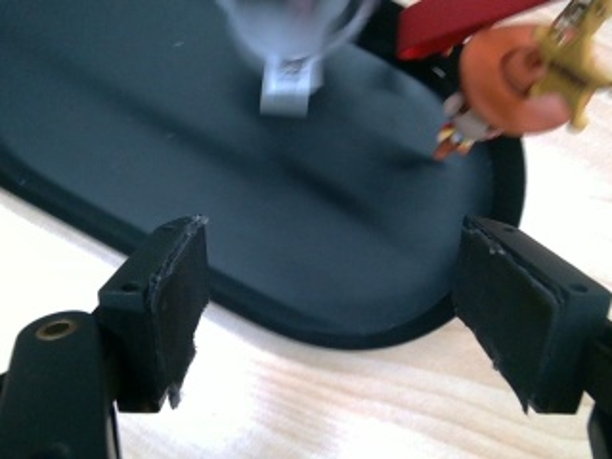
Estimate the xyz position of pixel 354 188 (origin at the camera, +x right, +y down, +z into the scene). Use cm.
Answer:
(2.4, -2.0, 20.7)

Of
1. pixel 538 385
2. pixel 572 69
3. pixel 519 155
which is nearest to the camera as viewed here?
pixel 538 385

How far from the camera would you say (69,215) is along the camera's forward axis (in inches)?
8.03

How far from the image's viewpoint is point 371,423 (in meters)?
0.20

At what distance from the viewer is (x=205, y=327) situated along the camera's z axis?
202mm

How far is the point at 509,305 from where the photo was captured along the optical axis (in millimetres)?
81

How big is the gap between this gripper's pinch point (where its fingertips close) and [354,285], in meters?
0.10

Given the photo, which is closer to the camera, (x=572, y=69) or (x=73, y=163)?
(x=572, y=69)

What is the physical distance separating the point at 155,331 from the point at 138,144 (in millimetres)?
162

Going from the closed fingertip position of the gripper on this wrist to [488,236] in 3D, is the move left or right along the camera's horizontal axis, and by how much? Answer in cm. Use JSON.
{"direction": "right", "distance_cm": 3.3}

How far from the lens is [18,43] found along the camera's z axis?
0.21 metres

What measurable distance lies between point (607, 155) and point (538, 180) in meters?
0.04

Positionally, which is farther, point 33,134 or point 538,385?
point 33,134

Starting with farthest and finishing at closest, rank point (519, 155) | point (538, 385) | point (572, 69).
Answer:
point (519, 155)
point (572, 69)
point (538, 385)

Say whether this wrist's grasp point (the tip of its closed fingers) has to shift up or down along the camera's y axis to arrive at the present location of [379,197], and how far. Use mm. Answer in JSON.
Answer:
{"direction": "up", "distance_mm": 22}

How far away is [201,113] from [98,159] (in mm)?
57

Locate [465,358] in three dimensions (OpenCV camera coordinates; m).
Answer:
(0.077, 0.063, 0.203)

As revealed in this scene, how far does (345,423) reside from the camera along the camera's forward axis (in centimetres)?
19.9

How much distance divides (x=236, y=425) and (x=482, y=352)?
0.408ft

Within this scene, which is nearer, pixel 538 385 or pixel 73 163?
pixel 538 385

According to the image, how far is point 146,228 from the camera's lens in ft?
0.67

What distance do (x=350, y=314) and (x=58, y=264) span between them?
147mm

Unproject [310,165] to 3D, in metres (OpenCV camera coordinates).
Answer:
(0.002, -0.032, 0.207)

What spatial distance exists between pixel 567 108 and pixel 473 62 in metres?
0.03

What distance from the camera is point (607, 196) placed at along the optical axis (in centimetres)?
21.1

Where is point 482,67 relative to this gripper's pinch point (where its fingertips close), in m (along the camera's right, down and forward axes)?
(0.052, -0.060, 0.027)

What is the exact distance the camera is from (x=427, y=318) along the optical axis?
201mm
